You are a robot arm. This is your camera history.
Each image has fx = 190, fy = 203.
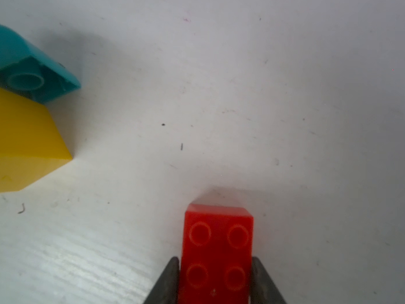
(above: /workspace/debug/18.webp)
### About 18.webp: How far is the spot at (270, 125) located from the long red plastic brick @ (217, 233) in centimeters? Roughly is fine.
6

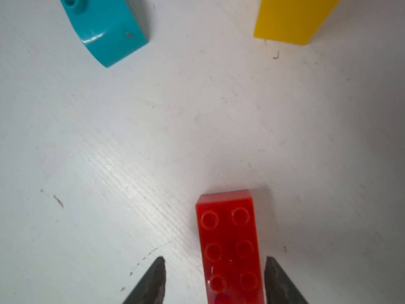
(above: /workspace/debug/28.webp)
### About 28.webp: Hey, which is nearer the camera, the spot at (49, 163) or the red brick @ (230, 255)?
red brick @ (230, 255)

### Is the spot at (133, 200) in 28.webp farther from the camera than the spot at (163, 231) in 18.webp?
Yes

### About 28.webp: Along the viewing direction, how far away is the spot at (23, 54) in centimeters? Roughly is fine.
13

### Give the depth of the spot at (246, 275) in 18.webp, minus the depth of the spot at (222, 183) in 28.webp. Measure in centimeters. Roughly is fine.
-4

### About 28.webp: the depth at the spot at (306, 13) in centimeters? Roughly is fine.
9

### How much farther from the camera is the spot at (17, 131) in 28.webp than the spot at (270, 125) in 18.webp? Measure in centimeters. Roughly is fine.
3

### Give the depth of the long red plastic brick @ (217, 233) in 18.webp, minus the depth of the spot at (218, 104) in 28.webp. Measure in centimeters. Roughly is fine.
-4

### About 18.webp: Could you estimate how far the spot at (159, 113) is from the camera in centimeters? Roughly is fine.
11

